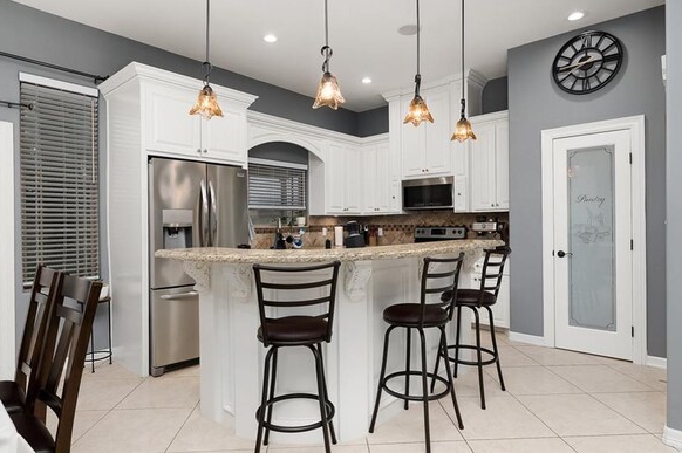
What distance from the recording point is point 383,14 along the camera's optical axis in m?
3.48

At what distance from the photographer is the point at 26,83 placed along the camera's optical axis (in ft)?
10.7

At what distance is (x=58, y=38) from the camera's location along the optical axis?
11.2ft

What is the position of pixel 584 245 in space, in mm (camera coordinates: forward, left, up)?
(3794, -2349, -181)

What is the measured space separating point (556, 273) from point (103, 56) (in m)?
4.80

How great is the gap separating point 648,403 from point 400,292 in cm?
191

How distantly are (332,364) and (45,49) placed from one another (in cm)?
350

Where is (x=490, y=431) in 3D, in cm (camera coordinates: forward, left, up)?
(239, -91, -125)

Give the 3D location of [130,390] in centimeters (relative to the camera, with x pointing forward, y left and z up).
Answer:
(306, 163, -127)

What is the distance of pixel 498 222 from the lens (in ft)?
15.7

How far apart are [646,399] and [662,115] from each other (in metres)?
2.32

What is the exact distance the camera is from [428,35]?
12.7 ft

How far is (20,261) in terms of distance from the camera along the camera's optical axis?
3186 mm

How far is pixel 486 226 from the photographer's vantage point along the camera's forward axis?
4599mm

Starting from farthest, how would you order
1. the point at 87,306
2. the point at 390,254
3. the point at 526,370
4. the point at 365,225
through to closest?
the point at 365,225, the point at 526,370, the point at 390,254, the point at 87,306

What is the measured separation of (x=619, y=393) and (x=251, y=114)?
431 centimetres

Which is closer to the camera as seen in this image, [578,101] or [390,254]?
[390,254]

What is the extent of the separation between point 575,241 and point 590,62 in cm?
169

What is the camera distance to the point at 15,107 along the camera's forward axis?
316 cm

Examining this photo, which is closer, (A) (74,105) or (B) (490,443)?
(B) (490,443)

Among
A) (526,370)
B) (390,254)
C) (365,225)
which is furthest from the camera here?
(365,225)

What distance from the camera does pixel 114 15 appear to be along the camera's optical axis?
3424 mm

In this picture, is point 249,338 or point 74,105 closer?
point 249,338
